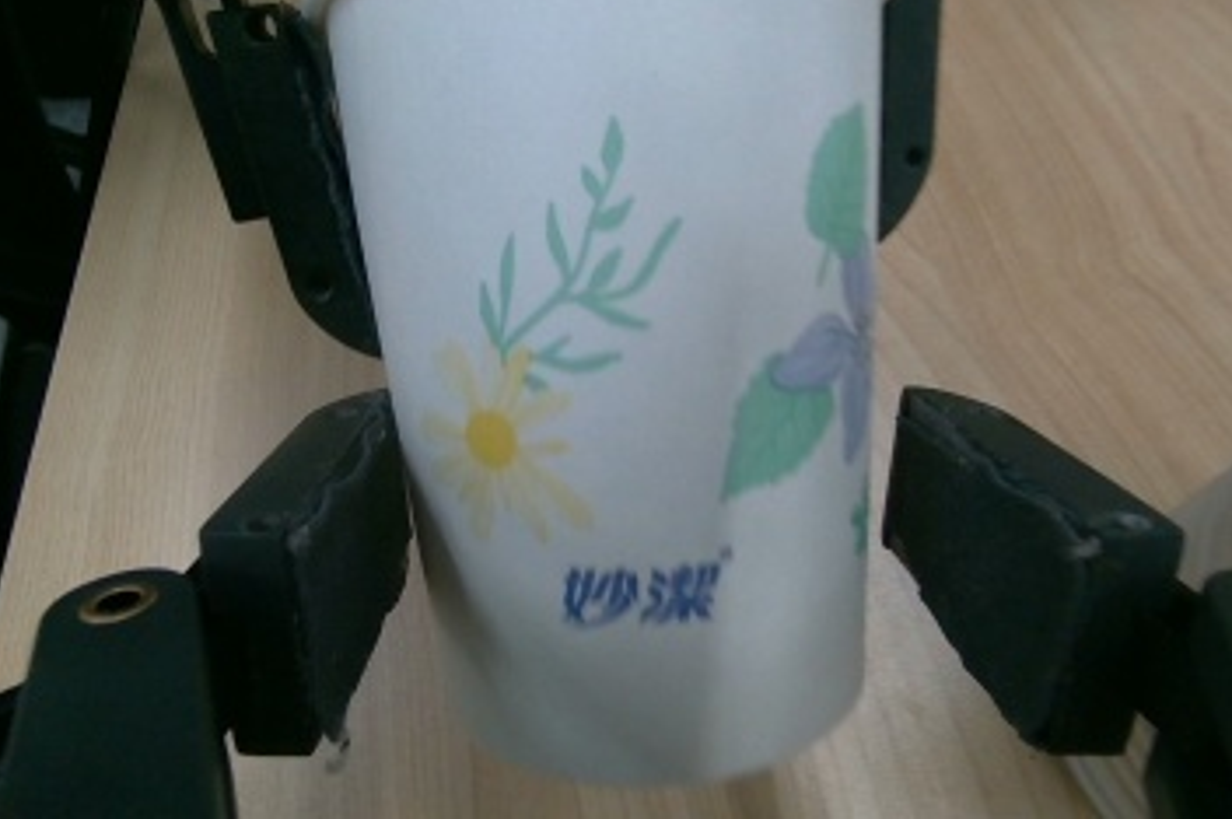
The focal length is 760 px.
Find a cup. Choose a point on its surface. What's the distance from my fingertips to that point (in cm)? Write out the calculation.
Where the fingertips would meet: pixel (646, 443), depth ≈ 11.2 cm
Cup: pixel (617, 414), depth ≈ 7.0 cm
Ahead = object depth - fingertip depth = 7.0 - 11.2 = -4.2 cm
Right of the fingertips ≈ -0.6 cm
Down from the fingertips ≈ -0.5 cm
Straight-line distance = √(ahead² + right² + down²) = √((-4.2)² + (-0.6)² + (-0.5)²) = 4.3 cm
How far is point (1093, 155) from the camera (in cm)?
22.5
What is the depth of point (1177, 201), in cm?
21.3
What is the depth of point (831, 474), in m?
0.076
